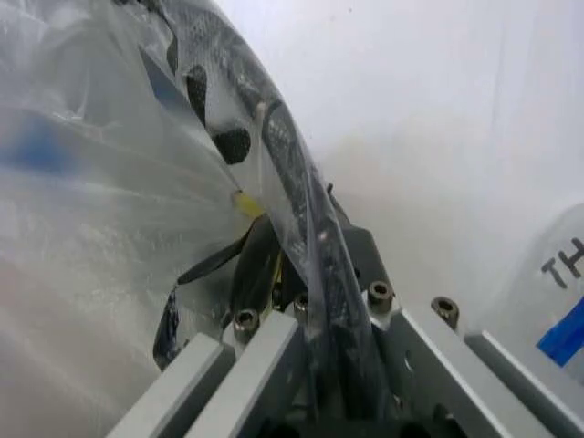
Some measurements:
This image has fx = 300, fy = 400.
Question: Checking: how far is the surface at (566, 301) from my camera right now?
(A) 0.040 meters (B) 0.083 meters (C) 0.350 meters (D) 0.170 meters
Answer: C

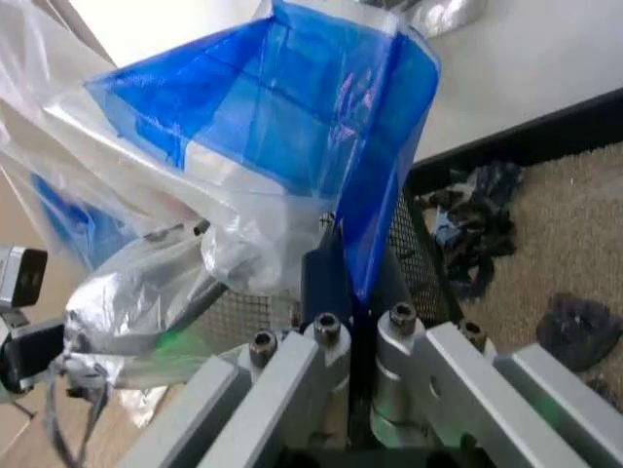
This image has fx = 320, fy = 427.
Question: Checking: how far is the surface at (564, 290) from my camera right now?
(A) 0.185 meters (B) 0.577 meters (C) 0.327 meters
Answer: C

